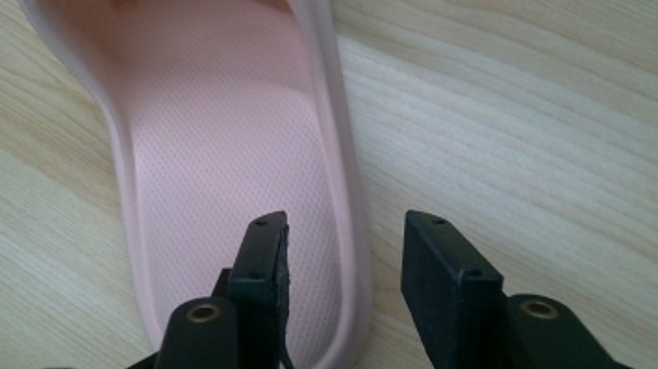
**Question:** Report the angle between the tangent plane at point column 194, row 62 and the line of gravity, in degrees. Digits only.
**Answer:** 79

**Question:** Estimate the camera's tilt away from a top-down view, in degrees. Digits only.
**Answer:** 15

